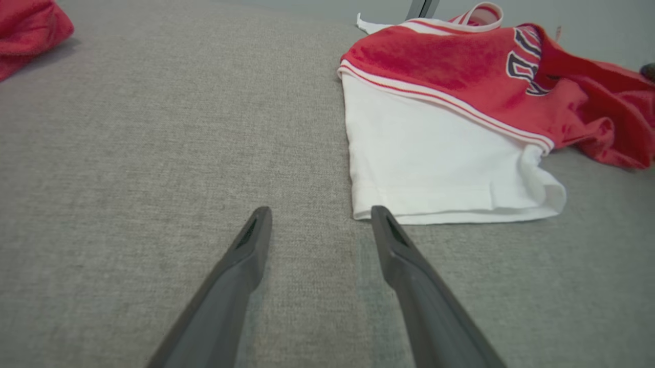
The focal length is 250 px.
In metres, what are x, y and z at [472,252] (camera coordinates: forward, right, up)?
(0.124, 0.072, -0.029)

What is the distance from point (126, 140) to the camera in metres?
0.126

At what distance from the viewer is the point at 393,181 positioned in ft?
0.444

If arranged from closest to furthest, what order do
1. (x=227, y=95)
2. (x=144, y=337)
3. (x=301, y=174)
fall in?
(x=144, y=337) → (x=301, y=174) → (x=227, y=95)

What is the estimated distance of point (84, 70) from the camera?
153mm

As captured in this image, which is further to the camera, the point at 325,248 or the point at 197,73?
the point at 197,73

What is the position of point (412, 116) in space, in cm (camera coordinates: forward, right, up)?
(17.1, 5.8, 5.4)

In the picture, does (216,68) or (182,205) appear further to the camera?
(216,68)

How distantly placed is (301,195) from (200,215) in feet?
0.153

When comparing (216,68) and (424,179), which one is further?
(216,68)

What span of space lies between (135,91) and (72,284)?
117 mm

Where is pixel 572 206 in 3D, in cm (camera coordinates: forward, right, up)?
(15.6, 15.9, -0.7)

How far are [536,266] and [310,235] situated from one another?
0.118 metres

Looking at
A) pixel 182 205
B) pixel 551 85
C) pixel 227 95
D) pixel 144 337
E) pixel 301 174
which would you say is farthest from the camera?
pixel 551 85

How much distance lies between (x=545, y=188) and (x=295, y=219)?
13.2 cm

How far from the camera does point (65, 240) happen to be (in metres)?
0.095

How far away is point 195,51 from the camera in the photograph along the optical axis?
188 millimetres

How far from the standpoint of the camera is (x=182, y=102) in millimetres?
149

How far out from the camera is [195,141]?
133mm

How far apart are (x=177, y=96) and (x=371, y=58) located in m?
0.144

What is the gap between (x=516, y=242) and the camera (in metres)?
0.132

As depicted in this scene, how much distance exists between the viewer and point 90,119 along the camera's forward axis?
0.427 ft

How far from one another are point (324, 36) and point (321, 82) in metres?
0.103
